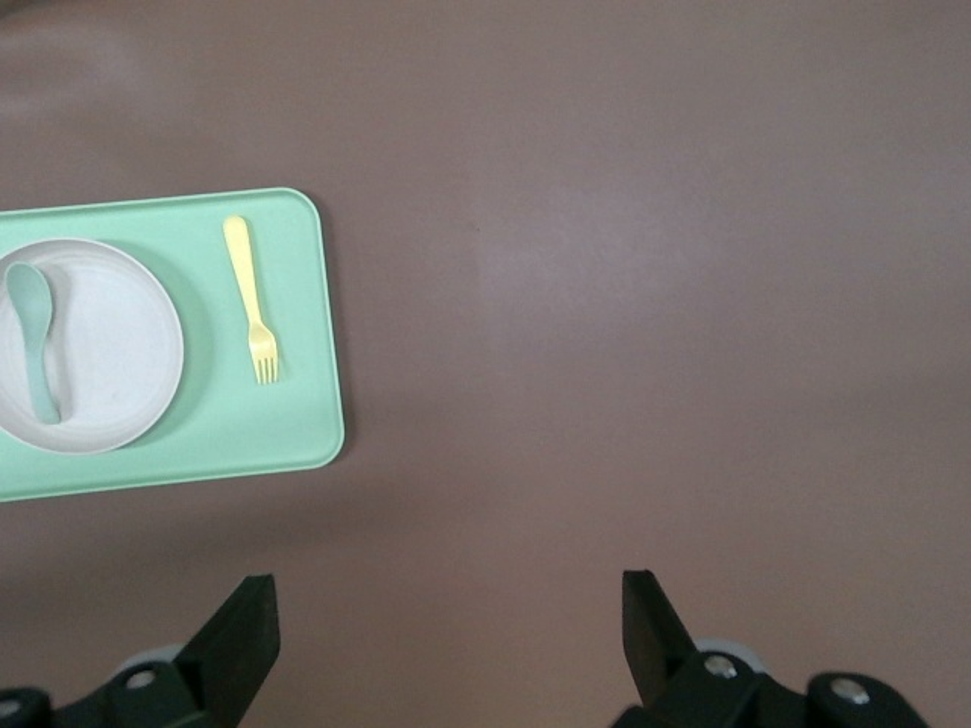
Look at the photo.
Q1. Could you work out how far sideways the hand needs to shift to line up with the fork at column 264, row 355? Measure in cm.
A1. Left: 19.9 centimeters.

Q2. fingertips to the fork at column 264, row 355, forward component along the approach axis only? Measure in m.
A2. 0.401 meters.

